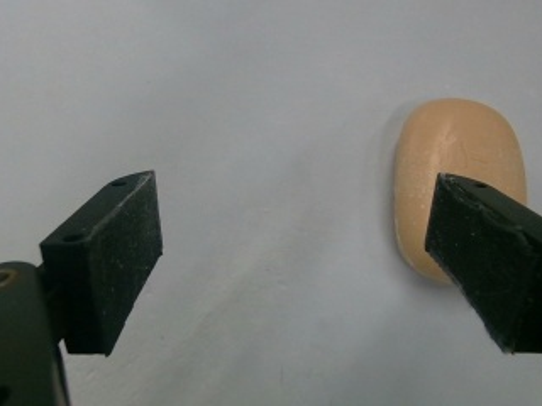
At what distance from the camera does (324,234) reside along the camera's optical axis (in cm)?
18.2

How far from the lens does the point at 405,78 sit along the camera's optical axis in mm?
211

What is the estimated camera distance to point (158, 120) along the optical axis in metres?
0.20

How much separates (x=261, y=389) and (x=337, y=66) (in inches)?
6.88

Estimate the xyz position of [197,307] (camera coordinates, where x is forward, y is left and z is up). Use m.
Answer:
(0.171, 0.034, -0.048)

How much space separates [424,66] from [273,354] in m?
0.18

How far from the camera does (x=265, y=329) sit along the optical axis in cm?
16.7

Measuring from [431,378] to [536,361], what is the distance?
48mm

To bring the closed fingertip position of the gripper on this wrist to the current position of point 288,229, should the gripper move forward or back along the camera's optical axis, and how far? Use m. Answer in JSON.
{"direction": "forward", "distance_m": 0.075}

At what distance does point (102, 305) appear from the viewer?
0.07 m

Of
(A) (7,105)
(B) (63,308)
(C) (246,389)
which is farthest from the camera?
(A) (7,105)

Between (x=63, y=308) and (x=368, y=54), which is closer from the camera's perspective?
(x=63, y=308)

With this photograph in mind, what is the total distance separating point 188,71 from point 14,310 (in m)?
0.18

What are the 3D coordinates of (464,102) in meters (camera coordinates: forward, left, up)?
(0.180, -0.095, 0.050)

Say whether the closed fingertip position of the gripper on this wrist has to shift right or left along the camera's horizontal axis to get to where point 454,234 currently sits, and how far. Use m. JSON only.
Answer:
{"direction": "right", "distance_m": 0.042}

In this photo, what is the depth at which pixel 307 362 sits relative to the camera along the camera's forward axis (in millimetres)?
163

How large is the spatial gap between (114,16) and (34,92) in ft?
0.22

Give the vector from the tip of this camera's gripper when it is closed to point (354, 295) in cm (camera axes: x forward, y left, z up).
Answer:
(6.4, -3.4, -4.8)

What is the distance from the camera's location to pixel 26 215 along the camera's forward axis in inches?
7.29

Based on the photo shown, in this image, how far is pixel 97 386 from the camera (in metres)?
0.16

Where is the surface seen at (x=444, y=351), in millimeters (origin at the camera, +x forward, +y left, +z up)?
(164, -78, -67)

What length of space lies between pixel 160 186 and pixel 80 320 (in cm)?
12.2

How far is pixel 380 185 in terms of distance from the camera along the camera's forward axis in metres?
0.19

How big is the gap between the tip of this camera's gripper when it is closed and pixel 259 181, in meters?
0.08

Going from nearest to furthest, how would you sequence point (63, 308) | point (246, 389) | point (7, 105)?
point (63, 308)
point (246, 389)
point (7, 105)

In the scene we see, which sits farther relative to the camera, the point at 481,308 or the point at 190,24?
the point at 190,24
